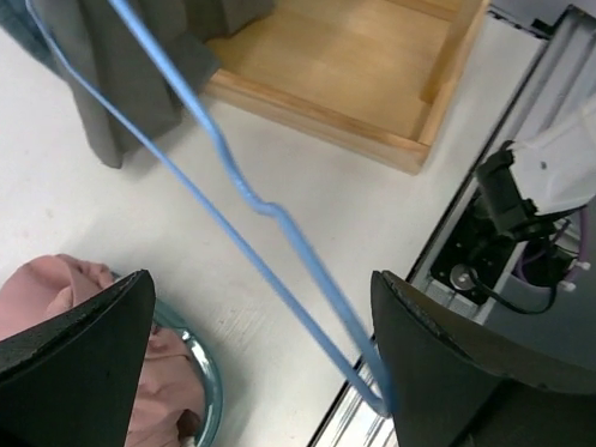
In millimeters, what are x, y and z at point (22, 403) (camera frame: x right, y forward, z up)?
(-44, 73, -29)

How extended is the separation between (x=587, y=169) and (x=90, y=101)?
41.1 centimetres

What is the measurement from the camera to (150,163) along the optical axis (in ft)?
1.907

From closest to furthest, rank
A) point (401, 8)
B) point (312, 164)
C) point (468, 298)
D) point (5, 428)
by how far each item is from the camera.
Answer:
point (5, 428) < point (468, 298) < point (312, 164) < point (401, 8)

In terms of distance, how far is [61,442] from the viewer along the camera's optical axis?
86mm

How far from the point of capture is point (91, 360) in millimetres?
100

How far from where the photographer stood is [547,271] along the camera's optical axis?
53.8 centimetres

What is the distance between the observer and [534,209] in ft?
1.306

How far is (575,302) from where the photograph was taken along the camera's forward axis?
1.750 feet

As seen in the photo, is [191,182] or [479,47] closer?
[191,182]

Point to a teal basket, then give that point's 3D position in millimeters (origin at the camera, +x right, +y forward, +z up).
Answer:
[200, 370], at (-90, 432, -136)

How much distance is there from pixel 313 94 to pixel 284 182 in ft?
0.403

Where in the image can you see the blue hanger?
[258,203]

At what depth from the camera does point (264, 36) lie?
623 millimetres

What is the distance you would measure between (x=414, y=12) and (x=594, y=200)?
0.327 meters

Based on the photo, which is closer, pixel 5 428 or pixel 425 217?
pixel 5 428

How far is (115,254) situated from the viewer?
1.802 ft

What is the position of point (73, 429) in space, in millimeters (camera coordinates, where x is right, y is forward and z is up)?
(-45, 91, -41)

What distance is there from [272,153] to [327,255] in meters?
0.144
